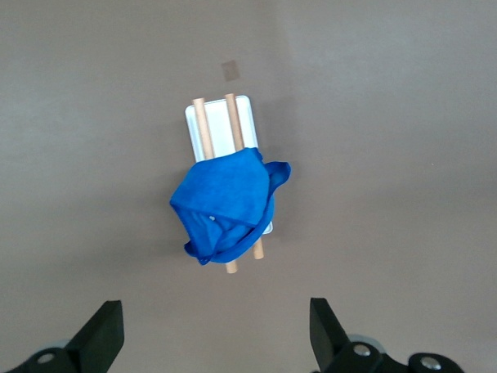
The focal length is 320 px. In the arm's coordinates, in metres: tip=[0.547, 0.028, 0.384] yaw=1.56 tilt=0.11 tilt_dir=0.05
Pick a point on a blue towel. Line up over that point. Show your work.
Blue towel: pixel (221, 202)
Where the gripper would land: (228, 194)
Error right in the picture ~ -0.009 m
Error up in the picture ~ -0.010 m
Picture right, in the arm's axes = (cos(yaw), sin(yaw)) = (cos(1.56), sin(1.56)) = (0.011, 1.000)
Picture up, in the arm's axes = (-sin(yaw), cos(yaw)) = (-1.000, 0.011)
Move = error right * picture right + error up * picture up = -0.009 * (0.011, 1.000) + (-0.010) * (-1.000, 0.011) = (0.010, -0.009) m
Target = tip + move = (0.547, 0.028) + (0.010, -0.009) = (0.557, 0.019) m
Length of the move = sqrt(0.010**2 + (-0.009)**2) = 0.013 m
Lined up before the move (within 0.02 m)? 0.013 < 0.02, so yes
